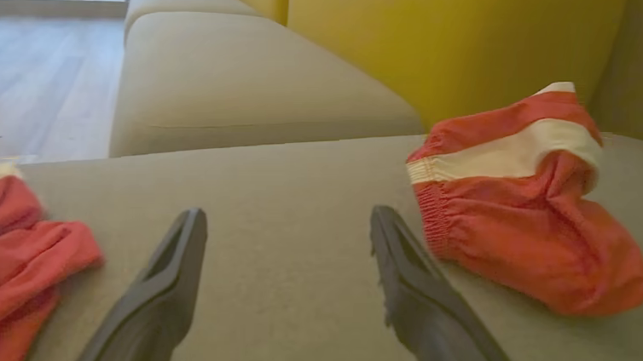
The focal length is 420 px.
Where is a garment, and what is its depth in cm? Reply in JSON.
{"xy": [502, 169], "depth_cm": 31.1}
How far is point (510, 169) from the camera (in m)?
0.310
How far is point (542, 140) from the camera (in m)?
0.296
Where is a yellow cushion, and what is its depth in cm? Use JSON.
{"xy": [465, 7], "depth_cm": 73.6}
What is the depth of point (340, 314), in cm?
26.7
